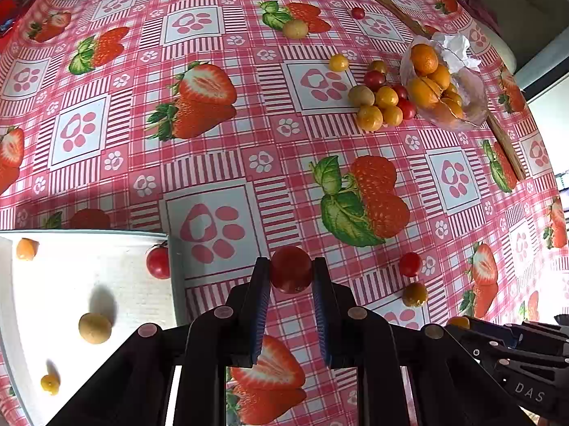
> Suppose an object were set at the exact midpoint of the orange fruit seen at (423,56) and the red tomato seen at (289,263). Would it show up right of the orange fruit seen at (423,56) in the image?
no
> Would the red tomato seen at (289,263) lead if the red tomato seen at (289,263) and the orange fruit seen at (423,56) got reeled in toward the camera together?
yes
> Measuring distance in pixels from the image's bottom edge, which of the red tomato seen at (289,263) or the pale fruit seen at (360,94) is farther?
the pale fruit
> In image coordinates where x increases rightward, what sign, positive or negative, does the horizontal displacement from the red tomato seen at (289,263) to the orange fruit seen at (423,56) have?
positive
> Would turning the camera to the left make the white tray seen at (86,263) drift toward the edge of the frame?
no
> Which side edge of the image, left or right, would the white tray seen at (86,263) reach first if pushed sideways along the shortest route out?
left
